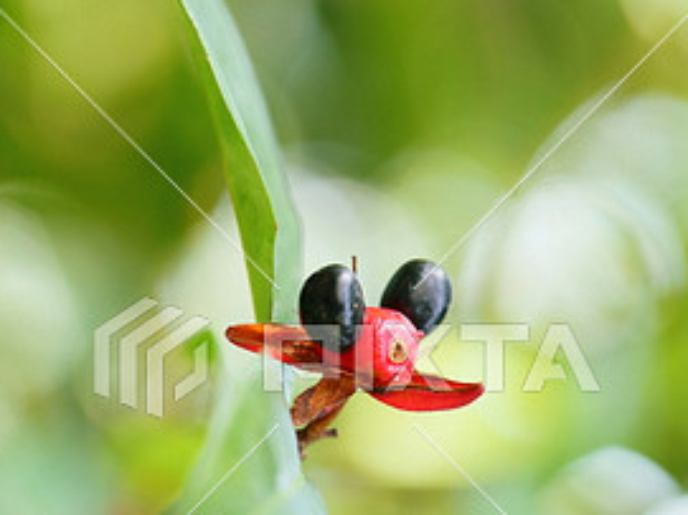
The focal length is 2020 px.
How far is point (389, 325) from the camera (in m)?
0.207
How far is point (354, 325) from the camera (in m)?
0.202
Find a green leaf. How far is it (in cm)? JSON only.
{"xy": [224, 102], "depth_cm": 20.0}
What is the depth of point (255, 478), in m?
0.184
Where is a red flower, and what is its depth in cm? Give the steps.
Location: (361, 351)
Endpoints: (227, 338), (483, 386)
Size in pixels = sqrt((483 - 227)**2 + (386 - 338)**2) = 260 px
Real size ~ 2.6 cm
Depth = focal length * real size / size in pixels = 2020 * 2.6 / 260 = 20.2 cm
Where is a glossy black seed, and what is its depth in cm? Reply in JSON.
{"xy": [333, 308], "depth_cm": 20.0}
